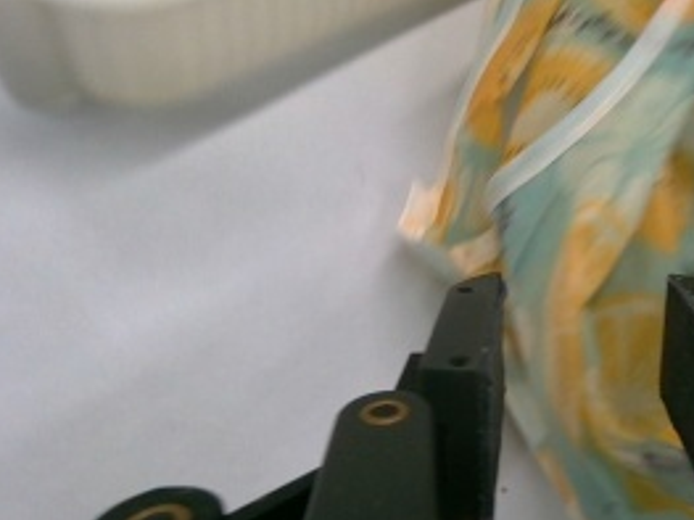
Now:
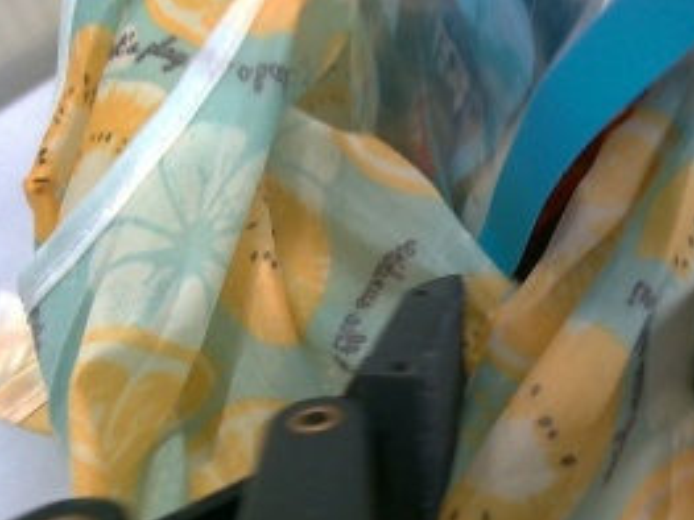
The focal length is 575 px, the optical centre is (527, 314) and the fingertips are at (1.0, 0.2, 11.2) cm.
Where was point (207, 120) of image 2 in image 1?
[651, 77]
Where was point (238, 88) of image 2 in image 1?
[674, 55]
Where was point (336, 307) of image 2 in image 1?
out of view
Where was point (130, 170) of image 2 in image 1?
[596, 107]
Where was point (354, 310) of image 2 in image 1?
out of view
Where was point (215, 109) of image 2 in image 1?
[657, 70]
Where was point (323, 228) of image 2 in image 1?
out of view
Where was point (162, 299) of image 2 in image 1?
[623, 190]
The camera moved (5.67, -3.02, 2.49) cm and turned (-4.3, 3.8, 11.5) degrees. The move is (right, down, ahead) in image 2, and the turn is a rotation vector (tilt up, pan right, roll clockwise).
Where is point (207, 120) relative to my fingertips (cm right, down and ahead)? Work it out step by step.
Match in image 1: (651, 77)
Lens distortion: small
Without the rotation = (651, 77) rotated by (4.3, -3.8, -11.5) degrees = (560, 11)
Shift in x = 560 − 207 = 353 px
Pixels from centre = 560 − 527 = 33 px
Depth = (focal length × move right − pixels from centre × move ahead) / shift = (575 × 5.67 − 33 × 2.49) / 353 = (3260.25 − 82.17) / 353 = 3178.08 / 353 = 9.0 cm
Right of the camera = (x − centre x) × depth / focal length = (207 − 527) × 9.0 / 575 = -5.0 cm
Down from the camera = (y − centre y) × depth / focal length = (120 − 314) × 9.0 / 575 = -3.0 cm
From the fingertips = (right, down, depth) − fingertips = (-5.0, -3.0, 9.0) − (1.0, 0.2, 11.2) = (-6.0, -3.2, -2.2) cm
Would closing now pinch that exact spot? no
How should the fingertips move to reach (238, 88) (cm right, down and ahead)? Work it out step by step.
Match in image 1: (674, 55)
Lens distortion: small
Without the rotation = (674, 55) rotated by (4.3, -3.8, -11.5) degrees = (579, -16)
Shift in x = 579 − 238 = 341 px
Pixels from centre = 579 − 527 = 52 px
Depth = (focal length × move right − pixels from centre × move ahead) / shift = (575 × 5.67 − 52 × 2.49) / 341 = (3260.25 − 129.48) / 341 = 3130.77 / 341 = 9.2 cm
Right of the camera = (x − centre x) × depth / focal length = (238 − 527) × 9.2 / 575 = -4.6 cm
Down from the camera = (y − centre y) × depth / focal length = (88 − 314) × 9.2 / 575 = -3.6 cm
From the fingertips = (right, down, depth) − fingertips = (-4.6, -3.6, 9.2) − (1.0, 0.2, 11.2) = (-5.6, -3.8, -2.0) cm
Would closing now pinch that exact spot? no
